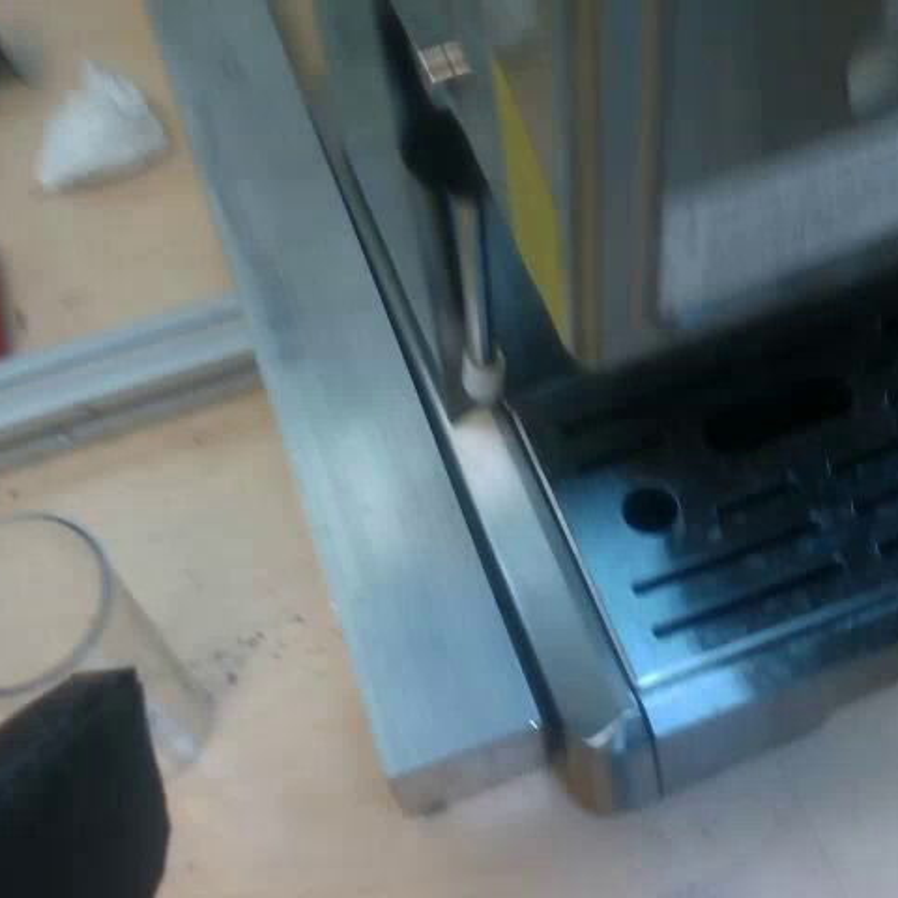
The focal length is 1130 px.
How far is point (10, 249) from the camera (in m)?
0.505
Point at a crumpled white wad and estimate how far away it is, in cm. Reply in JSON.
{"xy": [96, 128], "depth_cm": 50.8}
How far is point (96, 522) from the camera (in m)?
0.441
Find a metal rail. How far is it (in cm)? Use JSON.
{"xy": [335, 431], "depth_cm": 39.8}
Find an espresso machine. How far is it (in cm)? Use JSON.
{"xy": [824, 169], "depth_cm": 18.2}
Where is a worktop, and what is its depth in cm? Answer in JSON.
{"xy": [204, 618], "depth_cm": 42.2}
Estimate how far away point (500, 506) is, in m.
0.381
